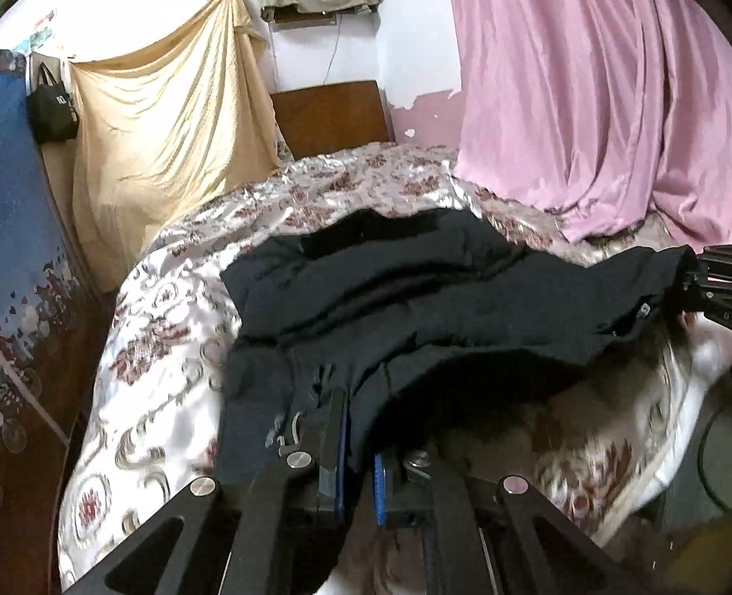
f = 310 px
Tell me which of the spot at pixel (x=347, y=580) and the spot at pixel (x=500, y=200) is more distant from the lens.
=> the spot at pixel (x=500, y=200)
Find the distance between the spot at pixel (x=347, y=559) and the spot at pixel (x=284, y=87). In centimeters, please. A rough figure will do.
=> 218 cm
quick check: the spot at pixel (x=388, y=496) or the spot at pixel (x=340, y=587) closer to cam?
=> the spot at pixel (x=388, y=496)
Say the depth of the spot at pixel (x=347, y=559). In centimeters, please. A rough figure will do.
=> 13 cm
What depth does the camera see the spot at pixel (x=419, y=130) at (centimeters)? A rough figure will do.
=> 169 cm
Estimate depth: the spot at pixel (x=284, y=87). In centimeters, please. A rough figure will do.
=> 161 cm
